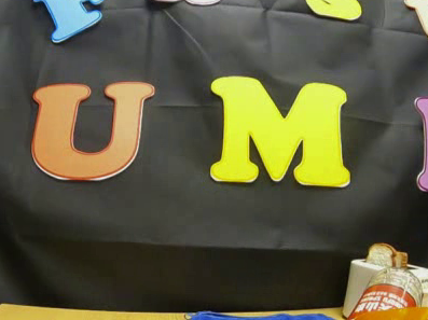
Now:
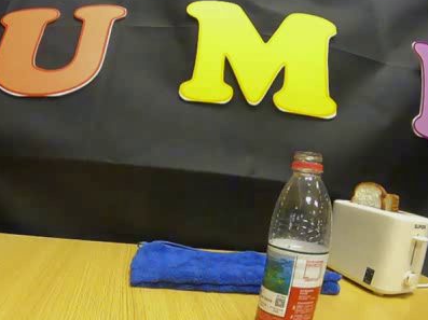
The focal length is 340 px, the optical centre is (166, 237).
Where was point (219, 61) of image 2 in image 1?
[244, 140]
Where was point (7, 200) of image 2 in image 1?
[58, 279]
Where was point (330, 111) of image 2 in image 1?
[344, 180]
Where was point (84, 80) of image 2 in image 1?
[123, 163]
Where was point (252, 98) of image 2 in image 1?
[276, 175]
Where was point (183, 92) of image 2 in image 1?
[214, 173]
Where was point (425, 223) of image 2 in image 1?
out of view
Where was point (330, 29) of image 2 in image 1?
[341, 97]
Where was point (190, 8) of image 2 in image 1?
[213, 85]
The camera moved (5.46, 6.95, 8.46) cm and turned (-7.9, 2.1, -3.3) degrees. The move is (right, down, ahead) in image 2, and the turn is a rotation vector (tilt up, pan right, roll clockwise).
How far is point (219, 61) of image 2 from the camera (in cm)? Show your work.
Same point in image 1: (244, 140)
Lens distortion: too large to triangulate
Depth ≈ 57.4 cm
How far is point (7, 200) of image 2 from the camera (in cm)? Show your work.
Same point in image 1: (58, 279)
Lens distortion: too large to triangulate
Depth ≈ 62.0 cm
